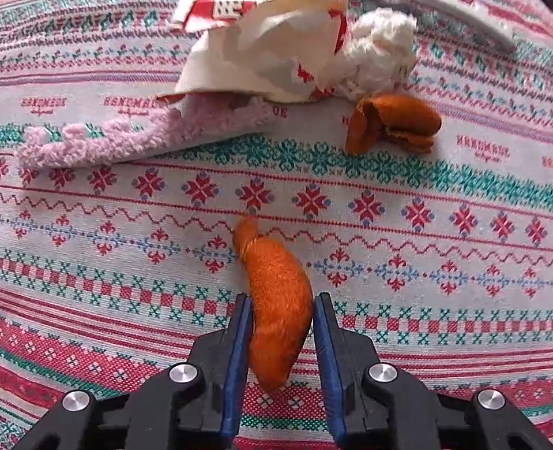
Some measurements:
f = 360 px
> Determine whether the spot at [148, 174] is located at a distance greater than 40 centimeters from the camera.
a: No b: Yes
a
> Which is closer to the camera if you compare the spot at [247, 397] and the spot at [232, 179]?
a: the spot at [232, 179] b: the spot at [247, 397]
b
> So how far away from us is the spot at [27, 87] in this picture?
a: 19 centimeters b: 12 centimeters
a
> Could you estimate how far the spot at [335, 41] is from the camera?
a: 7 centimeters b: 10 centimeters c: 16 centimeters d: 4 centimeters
c
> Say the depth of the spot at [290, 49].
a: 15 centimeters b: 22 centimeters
a
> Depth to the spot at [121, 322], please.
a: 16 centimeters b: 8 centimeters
a
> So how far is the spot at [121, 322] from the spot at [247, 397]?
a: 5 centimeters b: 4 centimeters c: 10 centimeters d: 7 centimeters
d
